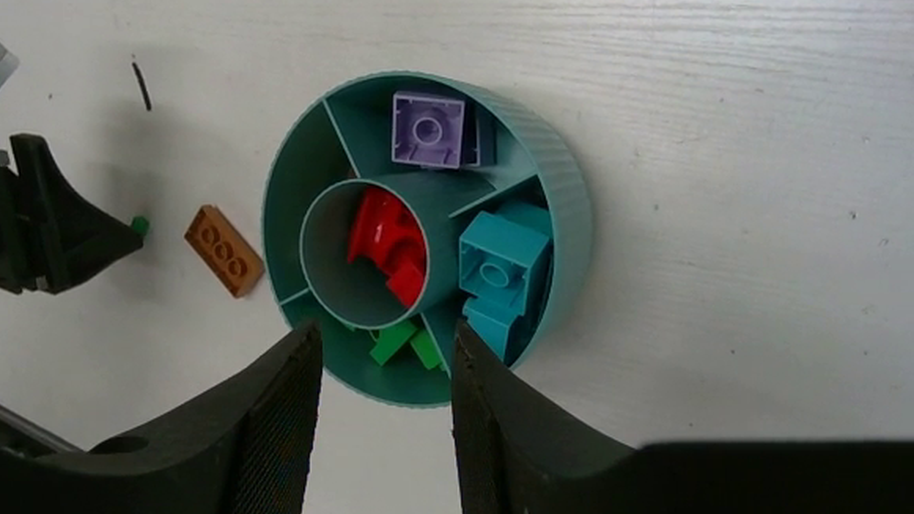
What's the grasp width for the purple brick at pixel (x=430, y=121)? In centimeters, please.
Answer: Just about 3.2 cm.
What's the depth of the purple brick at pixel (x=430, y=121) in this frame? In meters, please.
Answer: That's 0.285 m.
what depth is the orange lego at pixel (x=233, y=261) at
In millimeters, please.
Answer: The depth is 434 mm.
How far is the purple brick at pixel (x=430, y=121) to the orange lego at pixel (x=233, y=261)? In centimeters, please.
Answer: Roughly 21.1 cm in a straight line.
